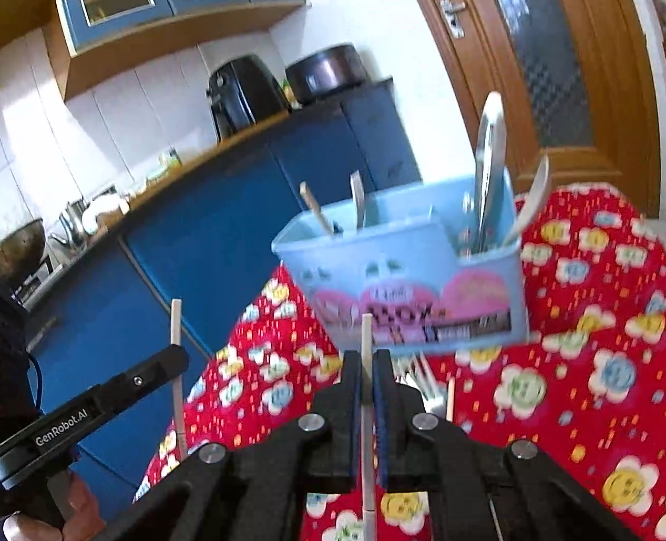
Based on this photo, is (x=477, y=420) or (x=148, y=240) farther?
(x=148, y=240)

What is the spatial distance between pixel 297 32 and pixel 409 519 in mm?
1789

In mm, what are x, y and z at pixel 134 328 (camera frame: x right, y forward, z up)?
(-418, 575, -116)

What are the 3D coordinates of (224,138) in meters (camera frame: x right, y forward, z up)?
(-0.384, 1.008, 0.456)

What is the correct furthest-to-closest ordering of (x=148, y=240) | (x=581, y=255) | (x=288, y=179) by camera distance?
(x=288, y=179) → (x=148, y=240) → (x=581, y=255)

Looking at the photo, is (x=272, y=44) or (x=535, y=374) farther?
(x=272, y=44)

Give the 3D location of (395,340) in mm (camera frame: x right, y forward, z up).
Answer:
(53, 270, -60)

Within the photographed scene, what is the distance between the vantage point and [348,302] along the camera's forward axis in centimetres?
26.2

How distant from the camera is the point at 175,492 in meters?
0.055

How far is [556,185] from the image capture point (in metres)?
1.115

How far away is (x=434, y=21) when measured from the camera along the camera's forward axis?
37.93 inches

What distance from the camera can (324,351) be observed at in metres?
0.352

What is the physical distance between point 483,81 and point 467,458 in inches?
54.55

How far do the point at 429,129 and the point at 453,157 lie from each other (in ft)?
0.570

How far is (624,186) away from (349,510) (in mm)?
1503

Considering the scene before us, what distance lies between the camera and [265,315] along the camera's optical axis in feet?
1.542

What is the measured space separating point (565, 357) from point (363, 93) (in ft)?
3.986

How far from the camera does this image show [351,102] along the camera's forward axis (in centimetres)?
107.9

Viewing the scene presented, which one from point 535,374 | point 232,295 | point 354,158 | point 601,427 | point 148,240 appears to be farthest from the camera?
point 354,158

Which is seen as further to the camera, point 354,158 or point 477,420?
point 354,158

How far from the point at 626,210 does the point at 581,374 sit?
0.263 m

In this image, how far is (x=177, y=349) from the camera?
0.185m

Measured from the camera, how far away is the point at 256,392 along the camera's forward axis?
0.323m
